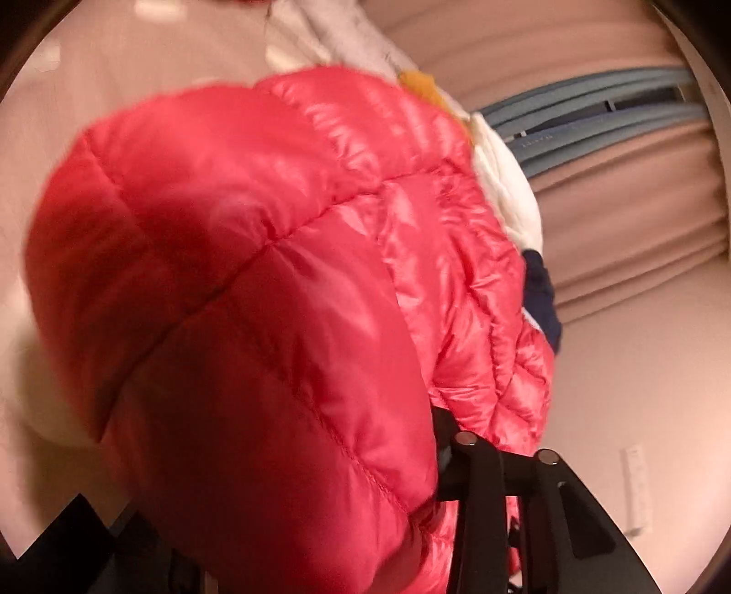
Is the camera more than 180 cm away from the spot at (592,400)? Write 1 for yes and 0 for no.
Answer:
0
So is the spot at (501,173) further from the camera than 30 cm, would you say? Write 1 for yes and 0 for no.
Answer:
1
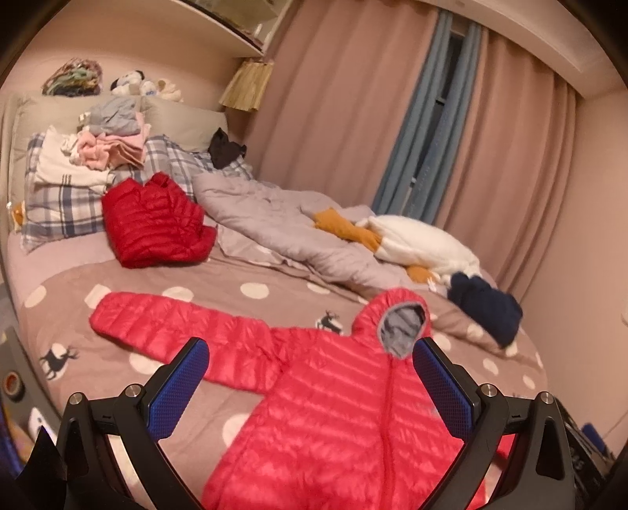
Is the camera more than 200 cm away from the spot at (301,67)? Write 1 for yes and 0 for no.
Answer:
0
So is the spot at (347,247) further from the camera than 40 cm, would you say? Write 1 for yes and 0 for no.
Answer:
1
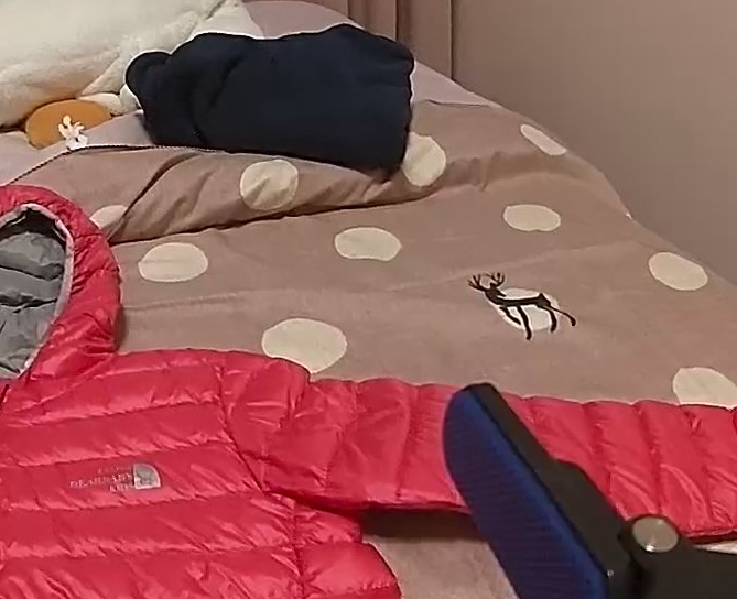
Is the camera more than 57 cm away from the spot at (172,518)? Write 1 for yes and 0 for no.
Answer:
0
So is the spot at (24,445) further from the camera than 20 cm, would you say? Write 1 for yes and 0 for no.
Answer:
1
